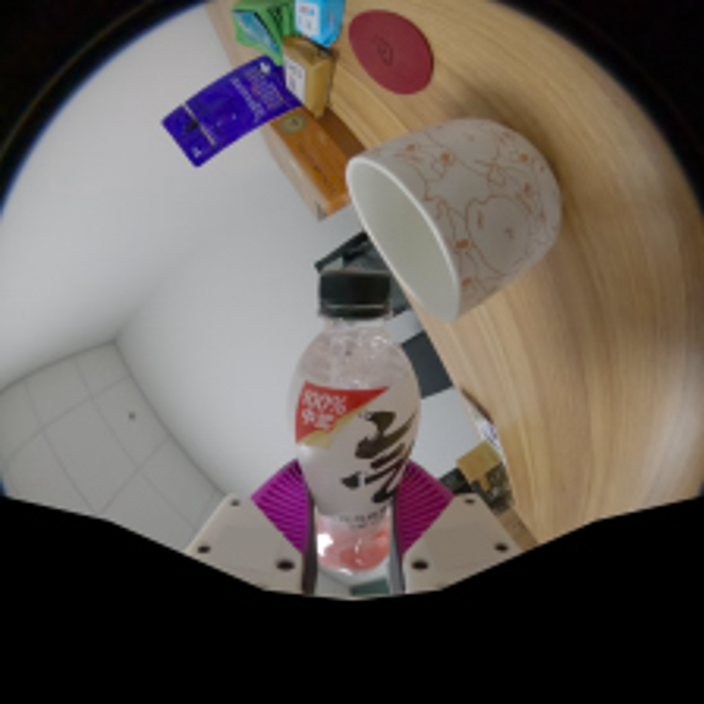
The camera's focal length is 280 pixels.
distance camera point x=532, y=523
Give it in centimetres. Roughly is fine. ~50 cm
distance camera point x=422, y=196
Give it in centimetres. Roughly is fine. ~7 cm
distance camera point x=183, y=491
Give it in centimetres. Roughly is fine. ~156 cm
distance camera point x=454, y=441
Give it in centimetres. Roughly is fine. ~192 cm
